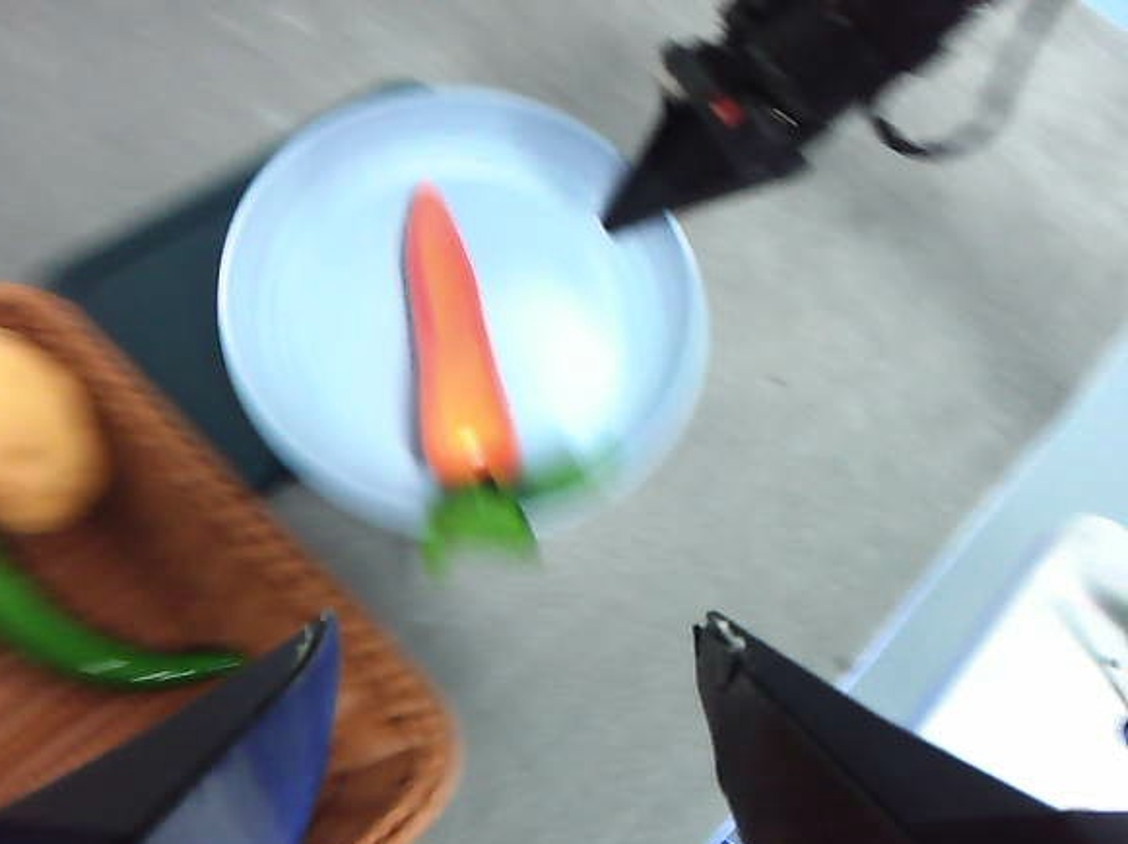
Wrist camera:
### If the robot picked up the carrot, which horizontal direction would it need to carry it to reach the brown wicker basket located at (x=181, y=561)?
Left.

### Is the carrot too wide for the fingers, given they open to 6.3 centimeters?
Nope.

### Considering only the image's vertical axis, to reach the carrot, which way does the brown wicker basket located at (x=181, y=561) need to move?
Up.

